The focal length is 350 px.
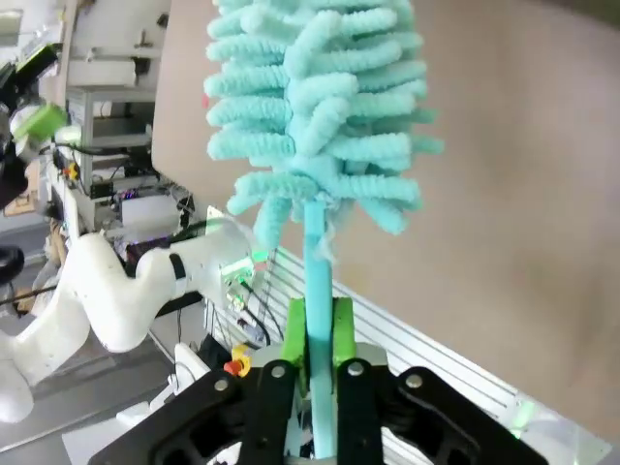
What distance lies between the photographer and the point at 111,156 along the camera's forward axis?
197.3cm

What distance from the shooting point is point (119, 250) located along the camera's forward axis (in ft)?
7.404

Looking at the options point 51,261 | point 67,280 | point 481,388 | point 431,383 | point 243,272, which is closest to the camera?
point 431,383

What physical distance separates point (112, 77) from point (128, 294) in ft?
9.498

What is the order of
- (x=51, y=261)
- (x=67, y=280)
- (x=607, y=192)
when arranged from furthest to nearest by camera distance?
(x=51, y=261)
(x=67, y=280)
(x=607, y=192)

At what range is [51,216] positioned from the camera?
2112 millimetres

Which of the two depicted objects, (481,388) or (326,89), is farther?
(481,388)

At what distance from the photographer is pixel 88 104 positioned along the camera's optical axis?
1620 mm

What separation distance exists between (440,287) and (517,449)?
1.146 ft

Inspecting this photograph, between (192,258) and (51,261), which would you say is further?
(51,261)

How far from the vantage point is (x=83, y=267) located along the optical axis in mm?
589

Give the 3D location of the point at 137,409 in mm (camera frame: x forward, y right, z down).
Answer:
(1003, -591, 582)

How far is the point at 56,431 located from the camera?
2.047 meters

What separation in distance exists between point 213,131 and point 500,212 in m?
0.498

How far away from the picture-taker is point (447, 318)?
1.301ft

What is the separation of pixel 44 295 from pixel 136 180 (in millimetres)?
1160

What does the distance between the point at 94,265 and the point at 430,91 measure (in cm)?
64.2

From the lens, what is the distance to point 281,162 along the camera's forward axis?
4.32 inches

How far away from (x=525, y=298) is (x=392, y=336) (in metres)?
0.325

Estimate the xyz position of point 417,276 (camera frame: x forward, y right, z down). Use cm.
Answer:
(41.4, 13.2, 4.5)

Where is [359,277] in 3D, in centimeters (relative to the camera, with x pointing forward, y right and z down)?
(46.9, 6.8, 5.2)

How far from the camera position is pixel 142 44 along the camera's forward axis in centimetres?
249.2
